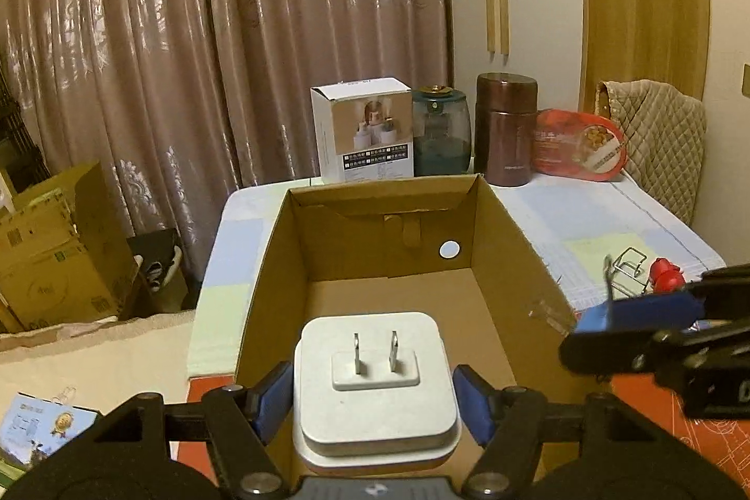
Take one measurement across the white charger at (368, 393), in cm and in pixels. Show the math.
True size ≈ 5.3 cm
Opposite edges: (294, 398), (453, 388)
Apparent size = √((453 - 294)² + (398 - 388)²) = 159 px
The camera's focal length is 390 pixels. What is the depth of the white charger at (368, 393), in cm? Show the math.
Distance from the camera = focal length · true size / apparent size = 390 · 5.3 / 159 = 13.0 cm
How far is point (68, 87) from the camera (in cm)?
107.2
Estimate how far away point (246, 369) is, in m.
0.23
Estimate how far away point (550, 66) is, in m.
0.79
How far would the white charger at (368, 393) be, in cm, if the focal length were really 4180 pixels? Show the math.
Distance from the camera = focal length · true size / apparent size = 4180 · 5.3 / 159 = 139.3 cm
